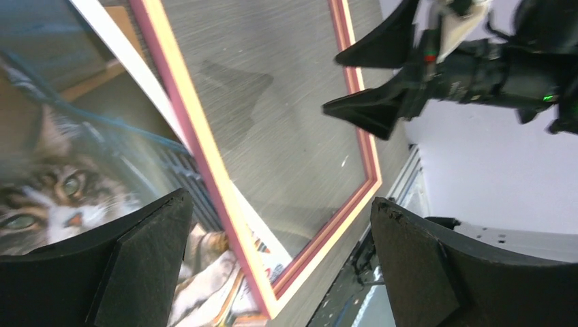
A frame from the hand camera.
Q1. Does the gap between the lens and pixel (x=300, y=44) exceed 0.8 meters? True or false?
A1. False

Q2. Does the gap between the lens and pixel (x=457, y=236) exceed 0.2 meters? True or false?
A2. False

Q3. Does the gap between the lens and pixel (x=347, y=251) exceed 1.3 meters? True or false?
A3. False

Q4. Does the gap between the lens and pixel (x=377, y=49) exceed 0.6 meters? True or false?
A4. False

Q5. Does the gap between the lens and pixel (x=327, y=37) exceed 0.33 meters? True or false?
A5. True

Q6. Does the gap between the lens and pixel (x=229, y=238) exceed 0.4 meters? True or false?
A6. False

